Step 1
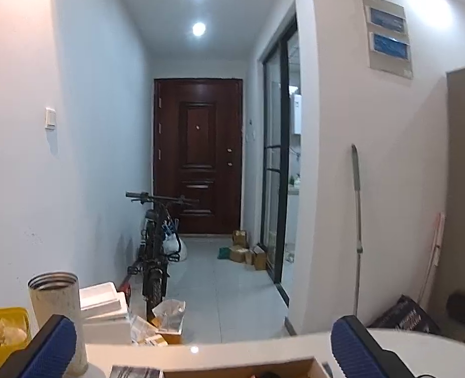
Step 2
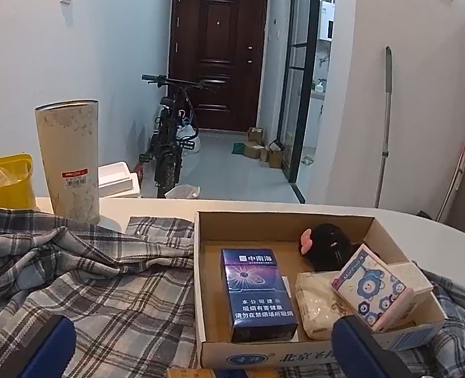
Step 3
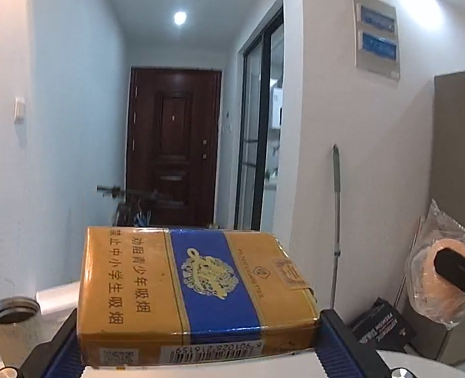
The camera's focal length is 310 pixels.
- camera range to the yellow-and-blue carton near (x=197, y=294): 10 centimeters
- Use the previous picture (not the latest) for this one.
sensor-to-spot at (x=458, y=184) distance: 156 centimeters
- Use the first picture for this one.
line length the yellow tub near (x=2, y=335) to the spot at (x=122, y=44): 247 centimeters
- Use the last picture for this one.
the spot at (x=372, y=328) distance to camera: 154 centimeters
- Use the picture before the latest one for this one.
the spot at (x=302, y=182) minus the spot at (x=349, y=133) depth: 119 centimeters
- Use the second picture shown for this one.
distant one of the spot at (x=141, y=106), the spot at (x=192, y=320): The spot at (x=141, y=106)
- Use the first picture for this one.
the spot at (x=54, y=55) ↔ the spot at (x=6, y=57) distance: 39 centimeters
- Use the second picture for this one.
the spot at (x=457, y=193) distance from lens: 159 centimeters
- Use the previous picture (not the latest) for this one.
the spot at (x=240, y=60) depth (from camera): 382 centimeters
